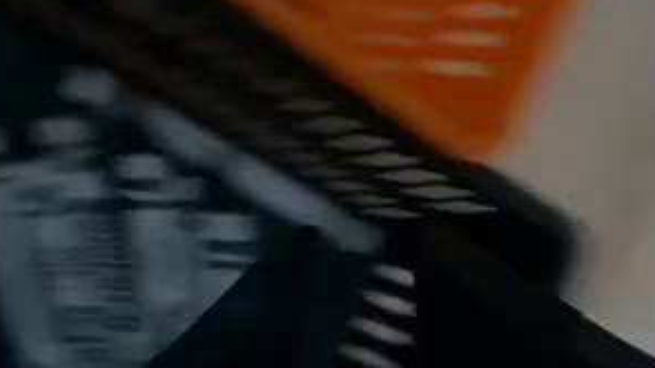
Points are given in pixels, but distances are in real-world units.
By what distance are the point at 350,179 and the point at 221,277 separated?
0.114 ft

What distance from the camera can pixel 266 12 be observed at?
0.349 feet

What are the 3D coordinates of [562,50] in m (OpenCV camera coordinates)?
(0.067, -0.039, 0.209)

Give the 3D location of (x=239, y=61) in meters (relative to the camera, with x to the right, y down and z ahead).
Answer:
(-0.015, -0.021, 0.122)

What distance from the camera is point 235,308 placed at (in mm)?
77

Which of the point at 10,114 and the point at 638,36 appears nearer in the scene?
the point at 10,114

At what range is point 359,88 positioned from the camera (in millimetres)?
116

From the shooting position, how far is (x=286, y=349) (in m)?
0.071

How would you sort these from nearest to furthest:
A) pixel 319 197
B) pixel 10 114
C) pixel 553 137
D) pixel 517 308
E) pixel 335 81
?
pixel 517 308 → pixel 335 81 → pixel 10 114 → pixel 319 197 → pixel 553 137

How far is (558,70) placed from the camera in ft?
0.685

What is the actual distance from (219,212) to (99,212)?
0.026m

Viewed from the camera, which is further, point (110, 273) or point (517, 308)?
point (110, 273)

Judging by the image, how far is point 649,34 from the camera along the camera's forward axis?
0.225 meters

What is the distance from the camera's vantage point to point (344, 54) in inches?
4.46

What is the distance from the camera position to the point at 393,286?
0.569 feet

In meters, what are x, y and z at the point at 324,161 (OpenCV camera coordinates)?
(-0.001, -0.005, 0.151)

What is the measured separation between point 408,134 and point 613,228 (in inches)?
4.96

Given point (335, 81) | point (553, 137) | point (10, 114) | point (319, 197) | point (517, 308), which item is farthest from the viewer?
point (553, 137)

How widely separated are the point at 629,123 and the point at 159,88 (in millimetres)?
149

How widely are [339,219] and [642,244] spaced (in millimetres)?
113

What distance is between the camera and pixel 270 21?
107 millimetres

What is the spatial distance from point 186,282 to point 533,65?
0.081 metres

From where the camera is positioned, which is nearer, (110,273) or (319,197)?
(110,273)
